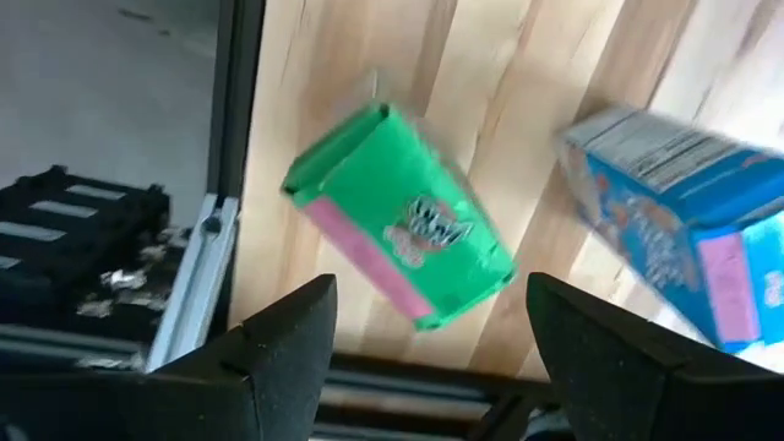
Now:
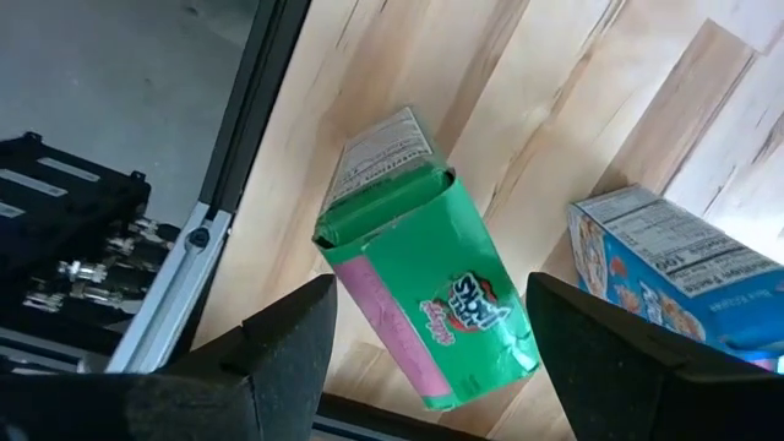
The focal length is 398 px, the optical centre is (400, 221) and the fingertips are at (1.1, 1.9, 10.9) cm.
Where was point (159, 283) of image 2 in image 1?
[185, 272]
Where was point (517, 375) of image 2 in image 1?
[492, 285]
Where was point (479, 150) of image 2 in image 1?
[456, 96]
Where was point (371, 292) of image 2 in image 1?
[340, 227]
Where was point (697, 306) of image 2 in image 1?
[669, 198]
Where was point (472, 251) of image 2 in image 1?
[420, 173]
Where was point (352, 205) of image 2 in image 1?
[309, 154]
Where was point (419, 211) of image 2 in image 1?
[363, 147]
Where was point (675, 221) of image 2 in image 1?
[651, 127]
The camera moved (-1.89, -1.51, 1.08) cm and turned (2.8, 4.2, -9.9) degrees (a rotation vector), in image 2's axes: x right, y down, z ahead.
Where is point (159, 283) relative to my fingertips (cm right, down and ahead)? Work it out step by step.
Same point in image 1: (185, 272)
Lens distortion: small
Without the rotation = (185, 272) rotated by (-2.8, -4.2, 9.9) degrees = (137, 252)
Shift in y = 252 - 283 = -31 px
Pixels from centre = 252 - 221 = 31 px
Depth = (focal length × move down - pixels from centre × move ahead) / shift = (398 × (-1.51) - 31 × 1.08) / (-31) = (-600.98 - 33.48) / (-31) = -634.46 / (-31) = 20.5 cm
Right of the camera = (x - centre x) × depth / focal length = (159 - 400) × 20.5 / 398 = -12.4 cm
Down from the camera = (y - centre y) × depth / focal length = (283 - 221) × 20.5 / 398 = 3.2 cm
From the fingertips = (right, down, depth) - fingertips = (-12.4, 3.2, 20.5) - (1.1, 1.9, 10.9) = (-13.5, 1.3, 9.6) cm
Would the fingertips close on that exact spot? no
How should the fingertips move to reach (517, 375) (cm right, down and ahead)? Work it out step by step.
Same point in image 1: (492, 285)
Lens distortion: small
Without the rotation = (492, 285) rotated by (-2.8, -4.2, 9.9) degrees = (449, 316)
Shift in x = 449 - 517 = -68 px
Pixels from centre = 449 - 400 = 49 px
Depth = (focal length × move right - pixels from centre × move ahead) / shift = (398 × (-1.89) - 49 × 1.08) / (-68) = (-752.22 - 52.92) / (-68) = -805.14 / (-68) = 11.8 cm
Right of the camera = (x - centre x) × depth / focal length = (517 - 400) × 11.8 / 398 = 3.5 cm
Down from the camera = (y - centre y) × depth / focal length = (375 - 221) × 11.8 / 398 = 4.6 cm
From the fingertips = (right, down, depth) - fingertips = (3.5, 4.6, 11.8) - (1.1, 1.9, 10.9) = (2.4, 2.7, 0.9) cm
Would the fingertips close on that exact spot? no
